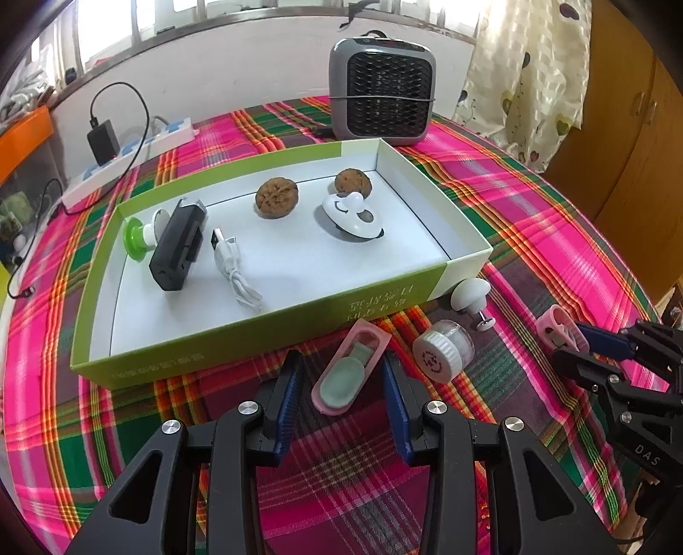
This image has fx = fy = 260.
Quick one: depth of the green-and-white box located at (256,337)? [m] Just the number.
0.111
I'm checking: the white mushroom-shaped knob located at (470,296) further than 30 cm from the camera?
no
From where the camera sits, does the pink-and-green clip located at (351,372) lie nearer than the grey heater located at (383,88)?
yes
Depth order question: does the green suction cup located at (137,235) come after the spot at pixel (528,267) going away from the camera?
no
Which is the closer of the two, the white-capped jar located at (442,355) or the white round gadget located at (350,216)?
white-capped jar
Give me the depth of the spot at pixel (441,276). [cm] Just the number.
12.8
